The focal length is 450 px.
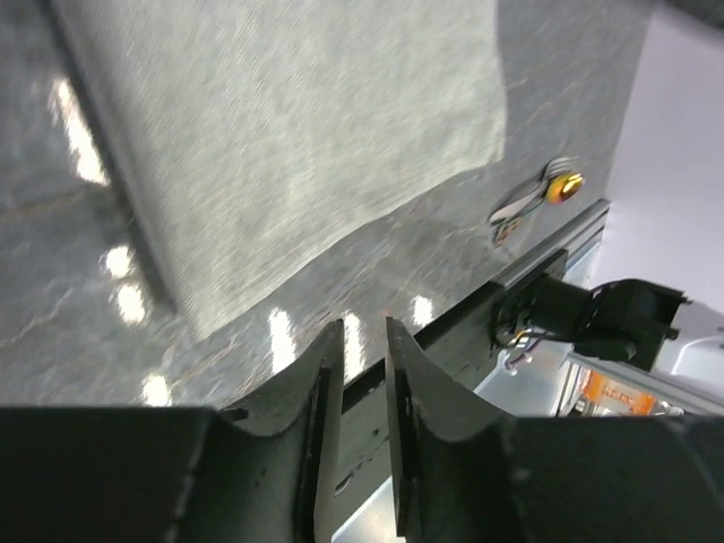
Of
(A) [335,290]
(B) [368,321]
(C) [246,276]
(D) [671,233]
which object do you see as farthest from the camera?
(D) [671,233]

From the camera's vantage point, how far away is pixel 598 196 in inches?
25.80

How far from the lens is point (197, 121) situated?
0.535 feet

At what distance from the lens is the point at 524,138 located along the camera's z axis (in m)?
0.39

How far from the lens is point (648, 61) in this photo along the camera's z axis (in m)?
0.60

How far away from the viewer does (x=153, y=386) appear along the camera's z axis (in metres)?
0.19

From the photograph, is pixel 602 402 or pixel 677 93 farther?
pixel 602 402

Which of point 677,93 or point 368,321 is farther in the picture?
point 677,93

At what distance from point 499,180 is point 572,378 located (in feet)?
2.44

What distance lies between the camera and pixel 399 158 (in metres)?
0.26

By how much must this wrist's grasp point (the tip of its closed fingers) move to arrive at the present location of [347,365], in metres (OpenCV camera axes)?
(-0.012, 0.043, 0.144)

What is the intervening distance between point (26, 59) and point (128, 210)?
0.169 ft

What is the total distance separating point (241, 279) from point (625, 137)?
67.1cm

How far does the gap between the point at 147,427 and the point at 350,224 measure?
0.21 meters

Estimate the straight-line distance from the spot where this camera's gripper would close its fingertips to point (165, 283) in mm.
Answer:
85

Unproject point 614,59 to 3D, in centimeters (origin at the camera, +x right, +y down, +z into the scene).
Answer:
(28.9, -25.1, 51.4)

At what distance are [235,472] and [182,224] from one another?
0.15 m

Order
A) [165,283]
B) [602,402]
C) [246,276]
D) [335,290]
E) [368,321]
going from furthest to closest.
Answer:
[602,402], [368,321], [335,290], [246,276], [165,283]

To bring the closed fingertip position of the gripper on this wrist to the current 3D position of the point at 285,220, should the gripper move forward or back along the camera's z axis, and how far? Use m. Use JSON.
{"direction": "forward", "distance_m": 0.061}

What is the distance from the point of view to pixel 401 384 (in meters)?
0.09

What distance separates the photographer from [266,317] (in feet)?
0.73

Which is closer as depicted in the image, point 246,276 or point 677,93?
point 246,276

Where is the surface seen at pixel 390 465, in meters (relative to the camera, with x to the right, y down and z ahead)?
(0.020, 0.168, 0.385)

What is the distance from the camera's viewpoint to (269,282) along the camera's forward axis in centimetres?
21.5

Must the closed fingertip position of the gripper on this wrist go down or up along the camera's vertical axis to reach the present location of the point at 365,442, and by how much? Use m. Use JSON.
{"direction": "down", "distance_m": 0.113}

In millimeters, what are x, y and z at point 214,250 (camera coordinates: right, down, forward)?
(-65, -9, 186)

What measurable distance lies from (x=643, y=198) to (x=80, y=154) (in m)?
0.76
